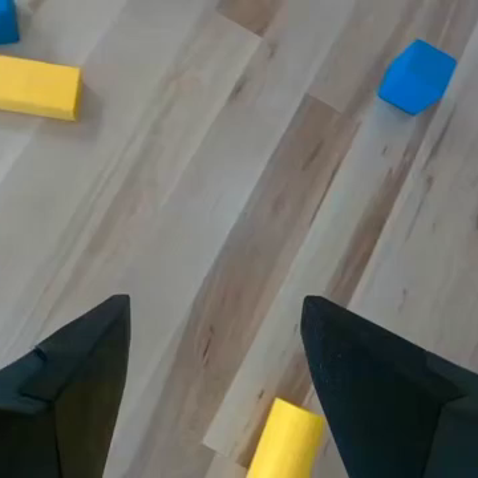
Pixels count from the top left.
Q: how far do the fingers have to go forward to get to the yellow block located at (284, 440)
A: 83 mm
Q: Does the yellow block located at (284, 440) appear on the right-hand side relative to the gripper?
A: yes
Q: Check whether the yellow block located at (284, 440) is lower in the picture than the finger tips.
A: yes
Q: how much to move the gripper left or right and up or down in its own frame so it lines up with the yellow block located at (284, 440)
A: right: 43 mm / down: 122 mm
